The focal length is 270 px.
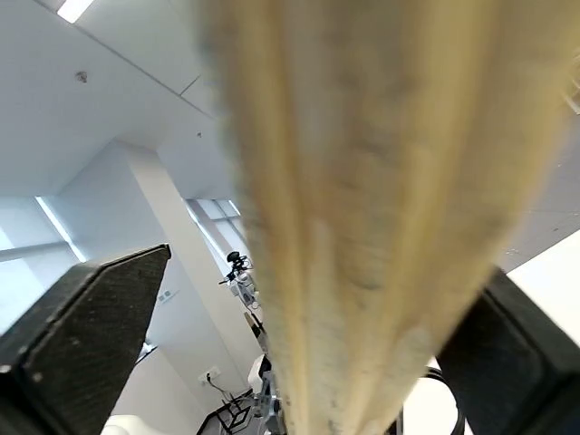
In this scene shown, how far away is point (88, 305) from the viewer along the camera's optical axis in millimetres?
61

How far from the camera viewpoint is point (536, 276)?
53.8 cm

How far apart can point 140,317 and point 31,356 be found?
0.036m

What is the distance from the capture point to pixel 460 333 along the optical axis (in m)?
0.067

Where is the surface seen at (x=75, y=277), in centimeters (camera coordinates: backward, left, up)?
(-6.5, 5.0, -1.0)

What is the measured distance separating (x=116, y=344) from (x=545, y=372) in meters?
0.089

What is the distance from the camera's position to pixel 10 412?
4.5 cm

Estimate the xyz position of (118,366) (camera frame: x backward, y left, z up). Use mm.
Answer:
(-70, 43, -34)

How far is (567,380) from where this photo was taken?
0.140ft

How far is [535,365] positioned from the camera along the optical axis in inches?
1.84

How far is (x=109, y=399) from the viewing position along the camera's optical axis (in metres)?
0.067

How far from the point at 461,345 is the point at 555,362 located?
0.024 meters

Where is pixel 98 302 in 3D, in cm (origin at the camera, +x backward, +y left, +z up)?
(-6.4, 4.4, -1.6)

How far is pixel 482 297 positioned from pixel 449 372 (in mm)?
25

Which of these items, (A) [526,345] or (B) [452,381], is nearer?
(A) [526,345]

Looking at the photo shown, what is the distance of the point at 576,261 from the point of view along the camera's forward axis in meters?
0.500

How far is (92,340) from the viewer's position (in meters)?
0.061

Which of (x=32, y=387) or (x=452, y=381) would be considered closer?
(x=32, y=387)

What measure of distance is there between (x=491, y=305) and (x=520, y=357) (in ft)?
0.036

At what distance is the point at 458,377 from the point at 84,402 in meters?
0.087
